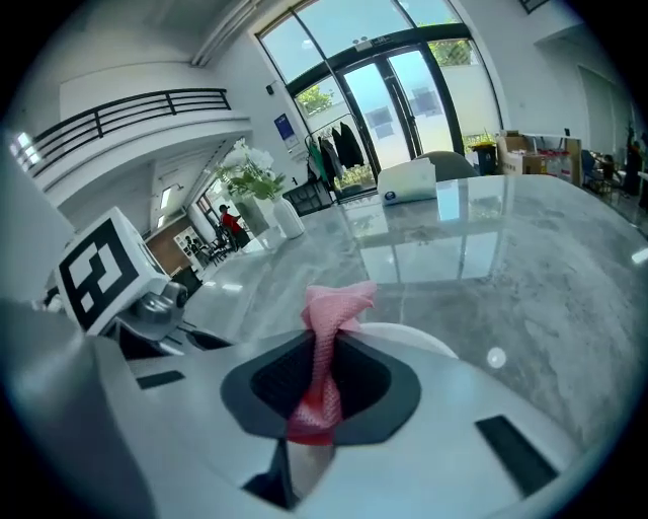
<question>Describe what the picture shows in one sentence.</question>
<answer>A gripper holds a piece of pink fabric beside a glossy grey table with a vase of white flowers, in a bright, high-ceilinged room with tall glass doors.</answer>
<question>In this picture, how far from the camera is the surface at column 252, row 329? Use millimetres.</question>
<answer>199</answer>
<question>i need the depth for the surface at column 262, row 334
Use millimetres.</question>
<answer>185</answer>
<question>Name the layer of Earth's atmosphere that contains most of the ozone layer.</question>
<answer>The stratosphere</answer>
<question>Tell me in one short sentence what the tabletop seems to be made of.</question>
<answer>The tabletop seems to be made of polished grey marble or a similar stone.</answer>
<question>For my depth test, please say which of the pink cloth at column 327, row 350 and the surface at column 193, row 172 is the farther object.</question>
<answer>surface at column 193, row 172</answer>
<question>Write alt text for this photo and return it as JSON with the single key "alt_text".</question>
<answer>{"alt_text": "Fisheye view from a gripper holding a pink cloth over a shiny grey table, with glass doors and a balcony in the background."}</answer>
